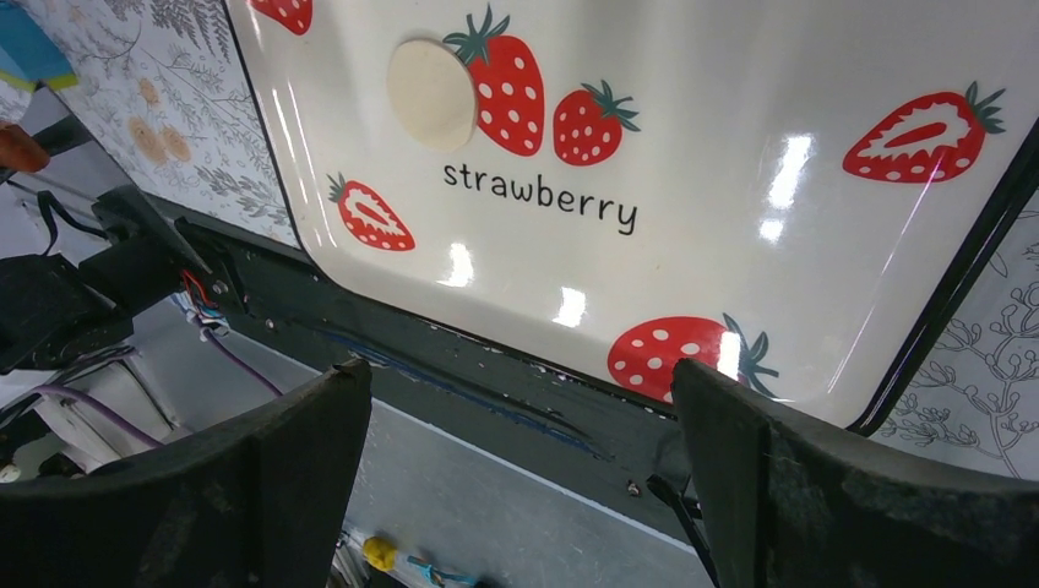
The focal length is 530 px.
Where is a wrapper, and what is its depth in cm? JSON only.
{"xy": [431, 94], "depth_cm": 26.0}
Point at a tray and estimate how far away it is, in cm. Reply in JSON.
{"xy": [735, 110], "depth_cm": 20.0}
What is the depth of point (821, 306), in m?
0.226
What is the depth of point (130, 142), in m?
0.436
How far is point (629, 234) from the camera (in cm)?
25.3
